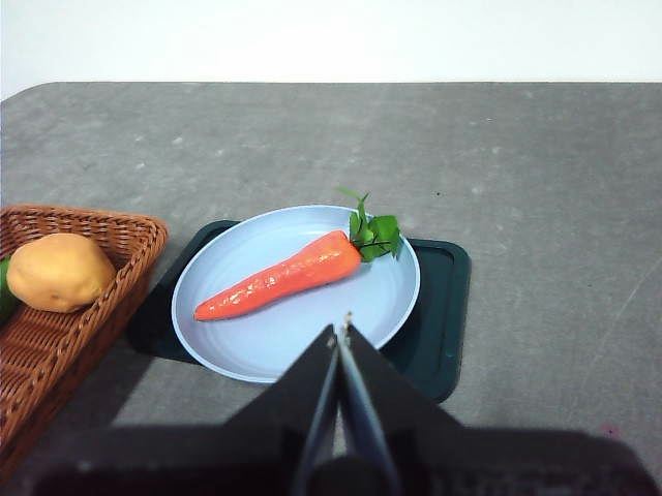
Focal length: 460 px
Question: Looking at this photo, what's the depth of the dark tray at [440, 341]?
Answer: 344 millimeters

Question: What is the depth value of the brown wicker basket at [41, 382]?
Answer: 281 millimeters

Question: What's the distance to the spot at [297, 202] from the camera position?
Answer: 506 millimeters

